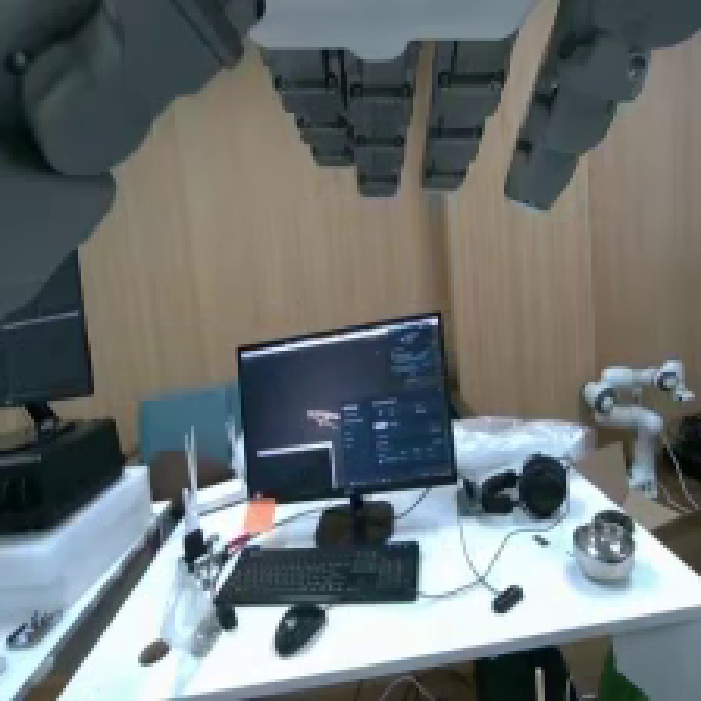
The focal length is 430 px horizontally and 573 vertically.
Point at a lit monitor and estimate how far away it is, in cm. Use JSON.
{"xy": [345, 414], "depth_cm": 111.0}
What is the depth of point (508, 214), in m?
2.473
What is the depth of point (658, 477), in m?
2.705
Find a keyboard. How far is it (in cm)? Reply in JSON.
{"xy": [320, 574], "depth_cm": 96.5}
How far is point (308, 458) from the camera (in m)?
1.122
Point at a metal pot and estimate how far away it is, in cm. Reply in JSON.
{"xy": [605, 546], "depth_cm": 84.5}
